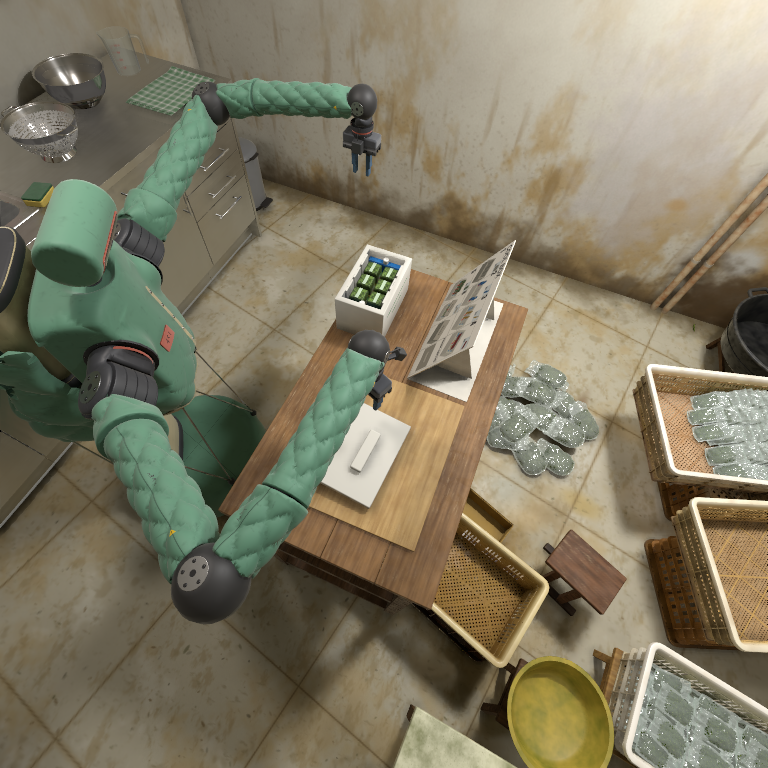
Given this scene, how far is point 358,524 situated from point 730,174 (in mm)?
2238

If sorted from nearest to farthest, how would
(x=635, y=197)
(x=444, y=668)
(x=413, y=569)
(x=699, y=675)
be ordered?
(x=413, y=569) → (x=699, y=675) → (x=444, y=668) → (x=635, y=197)

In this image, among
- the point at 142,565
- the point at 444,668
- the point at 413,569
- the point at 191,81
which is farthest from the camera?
the point at 191,81

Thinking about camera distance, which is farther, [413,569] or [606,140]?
[606,140]

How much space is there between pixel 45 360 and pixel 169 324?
0.944 feet

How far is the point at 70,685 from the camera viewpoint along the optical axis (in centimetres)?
156.7

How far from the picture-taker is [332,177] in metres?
2.814

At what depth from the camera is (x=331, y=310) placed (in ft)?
8.180

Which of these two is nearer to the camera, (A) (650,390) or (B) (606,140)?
(A) (650,390)

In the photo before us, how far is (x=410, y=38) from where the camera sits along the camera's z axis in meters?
2.013

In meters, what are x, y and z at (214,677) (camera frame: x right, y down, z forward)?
(-0.624, 1.081, 1.600)

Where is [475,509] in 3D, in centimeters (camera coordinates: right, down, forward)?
(41.2, 56.5, 195.5)

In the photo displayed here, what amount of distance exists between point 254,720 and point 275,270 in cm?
218.0

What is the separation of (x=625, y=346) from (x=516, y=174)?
113.3 cm

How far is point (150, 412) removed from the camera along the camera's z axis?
0.900 m

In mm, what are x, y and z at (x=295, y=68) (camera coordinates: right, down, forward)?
(-476, -1698, 2338)

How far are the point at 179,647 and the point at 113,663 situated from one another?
0.233 metres

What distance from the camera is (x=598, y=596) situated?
155.4 cm

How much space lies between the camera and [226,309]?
2459 millimetres

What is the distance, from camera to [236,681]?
1.597 meters

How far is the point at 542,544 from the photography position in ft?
6.222

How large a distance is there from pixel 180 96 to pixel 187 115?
31.35 inches

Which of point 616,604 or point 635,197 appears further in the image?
point 635,197
